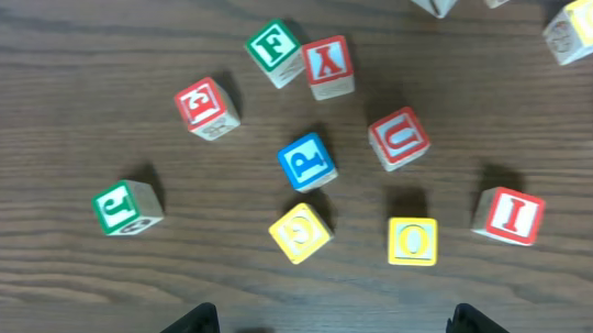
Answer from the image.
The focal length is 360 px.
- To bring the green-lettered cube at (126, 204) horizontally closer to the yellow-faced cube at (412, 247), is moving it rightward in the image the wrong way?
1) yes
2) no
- 2)
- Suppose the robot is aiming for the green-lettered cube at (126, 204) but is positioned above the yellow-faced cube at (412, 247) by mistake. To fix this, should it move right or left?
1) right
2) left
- 2)
